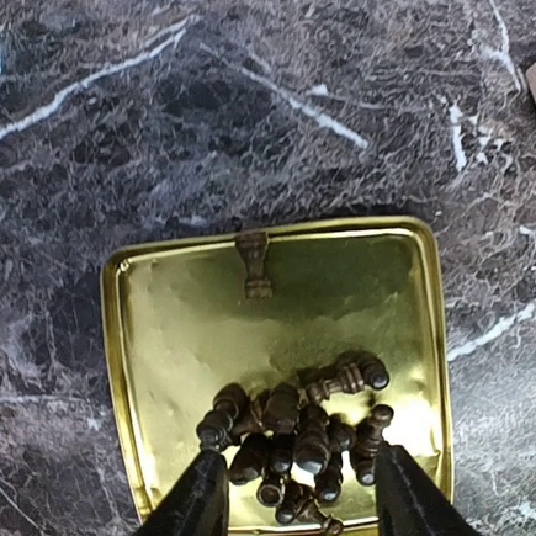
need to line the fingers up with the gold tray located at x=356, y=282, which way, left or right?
Right

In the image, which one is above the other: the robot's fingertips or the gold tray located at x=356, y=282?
The gold tray located at x=356, y=282

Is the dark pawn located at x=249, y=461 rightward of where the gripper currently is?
No

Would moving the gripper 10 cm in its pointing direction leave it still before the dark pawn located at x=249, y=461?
No

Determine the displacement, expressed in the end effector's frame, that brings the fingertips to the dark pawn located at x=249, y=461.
Left: 2.3 cm; down: 7.8 cm; forward: 5.8 cm

